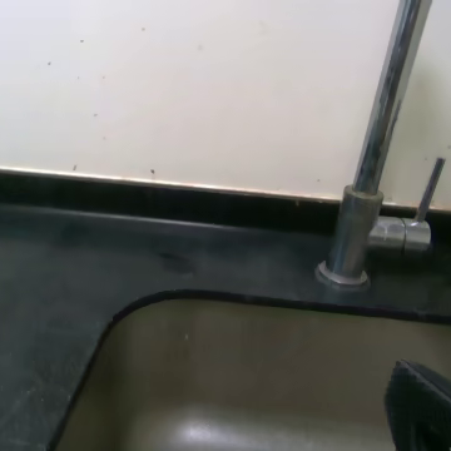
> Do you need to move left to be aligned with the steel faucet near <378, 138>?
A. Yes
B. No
B
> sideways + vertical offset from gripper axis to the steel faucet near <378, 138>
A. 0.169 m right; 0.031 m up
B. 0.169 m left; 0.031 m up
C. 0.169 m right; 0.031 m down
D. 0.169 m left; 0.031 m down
C
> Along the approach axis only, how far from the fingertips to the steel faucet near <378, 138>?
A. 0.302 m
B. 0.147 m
A
